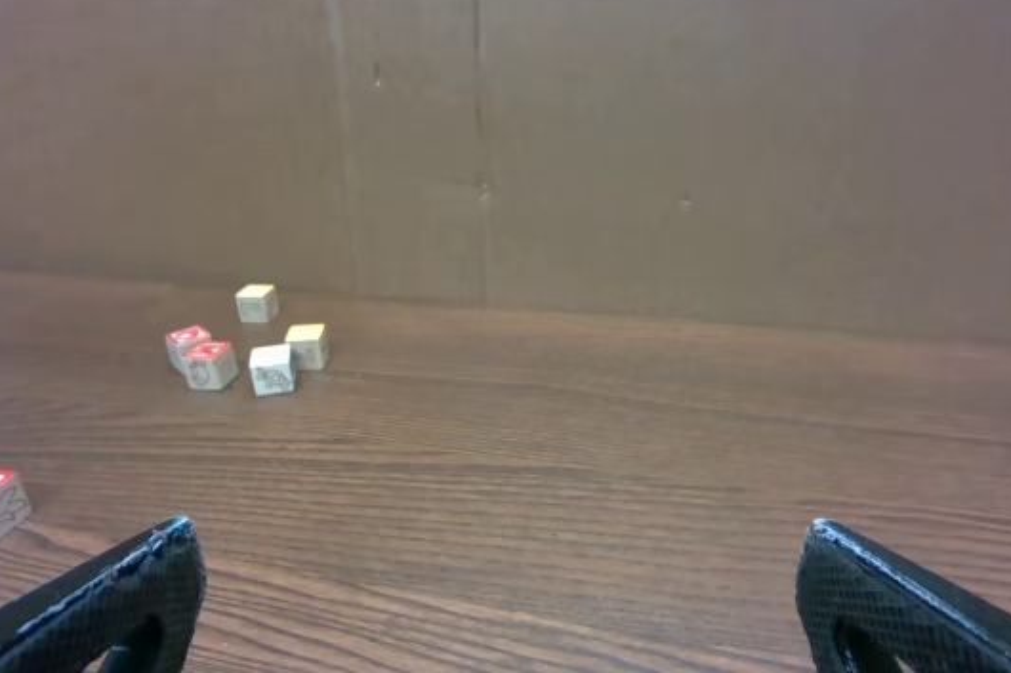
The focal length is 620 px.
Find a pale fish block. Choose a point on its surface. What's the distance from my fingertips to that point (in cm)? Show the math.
Where the fingertips would meet: pixel (494, 554), depth ≈ 9.5 cm
Pale fish block: pixel (275, 378), depth ≈ 49.4 cm
Forward = object depth - fingertip depth = 49.4 - 9.5 = 39.9 cm
Right of the fingertips ≈ -17.6 cm
Down from the fingertips ≈ 0.6 cm
Distance = √(forward² + right² + down²) = √(39.9² + (-17.6)² + 0.6²) = 43.6 cm
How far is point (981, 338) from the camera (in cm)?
54.9
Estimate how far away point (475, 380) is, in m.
0.51
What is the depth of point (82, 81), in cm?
67.5
